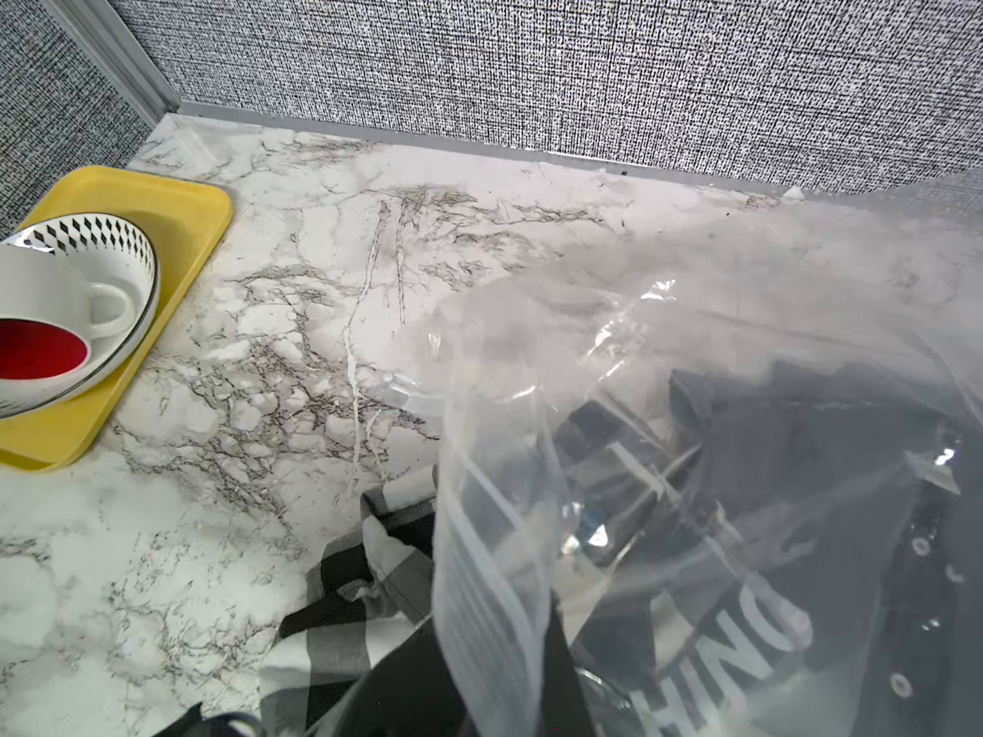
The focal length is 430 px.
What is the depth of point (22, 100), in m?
0.485
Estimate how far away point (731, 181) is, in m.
0.501
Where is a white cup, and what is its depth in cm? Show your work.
Pixel: (22, 344)
Edges: (25, 379), (47, 253)
Size in pixels = sqrt((47 - 25)**2 + (379 - 253)**2) = 128 px
Real size ~ 10.7 cm
Distance from the camera = focal length * real size / size in pixels = 430 * 10.7 / 128 = 35.9 cm
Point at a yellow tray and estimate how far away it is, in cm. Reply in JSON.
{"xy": [180, 211], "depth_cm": 49.2}
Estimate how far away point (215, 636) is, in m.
0.325
